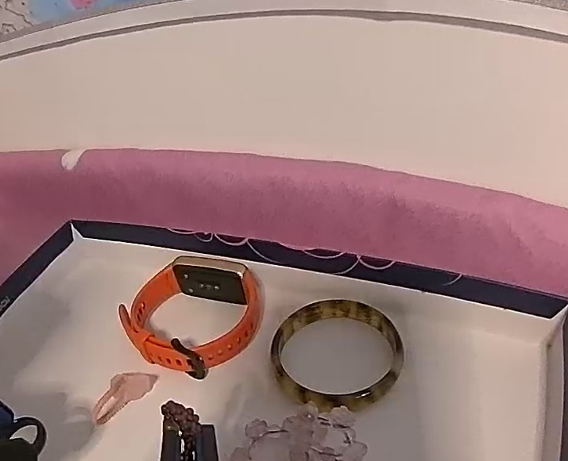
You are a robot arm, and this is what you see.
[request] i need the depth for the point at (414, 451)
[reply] 17.8 cm
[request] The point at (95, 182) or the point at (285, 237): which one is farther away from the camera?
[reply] The point at (95, 182)
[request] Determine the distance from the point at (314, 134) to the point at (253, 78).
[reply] 5.1 cm
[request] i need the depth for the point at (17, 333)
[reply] 24.5 cm
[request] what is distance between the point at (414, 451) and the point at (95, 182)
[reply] 30.1 cm
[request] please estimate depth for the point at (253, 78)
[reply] 29.5 cm
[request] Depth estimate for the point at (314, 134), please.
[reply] 30.0 cm
